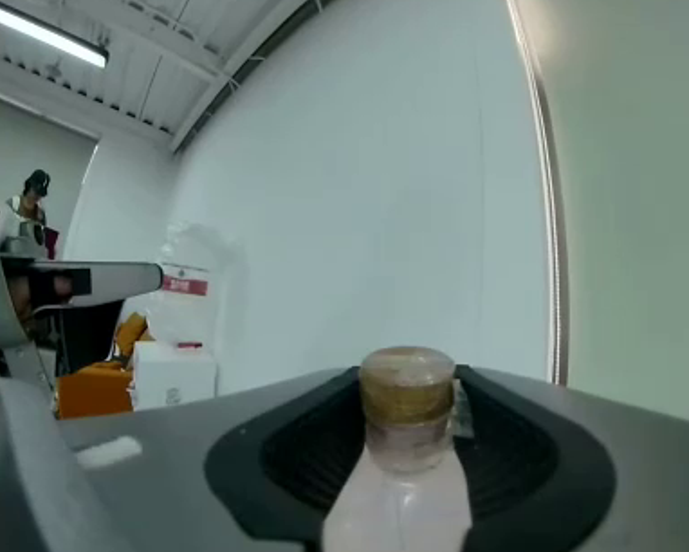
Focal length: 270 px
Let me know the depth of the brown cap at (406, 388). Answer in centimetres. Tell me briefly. 9.8 cm from the camera.
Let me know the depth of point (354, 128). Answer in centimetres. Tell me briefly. 70.0 cm from the camera.
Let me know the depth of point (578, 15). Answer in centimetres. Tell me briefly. 36.0 cm from the camera.
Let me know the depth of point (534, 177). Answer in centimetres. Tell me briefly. 34.2 cm from the camera.
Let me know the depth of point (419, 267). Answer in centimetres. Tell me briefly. 48.8 cm from the camera.
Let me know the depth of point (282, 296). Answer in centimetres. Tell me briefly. 81.4 cm from the camera.
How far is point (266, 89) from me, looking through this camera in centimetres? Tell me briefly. Somewhere near 141.2 cm.
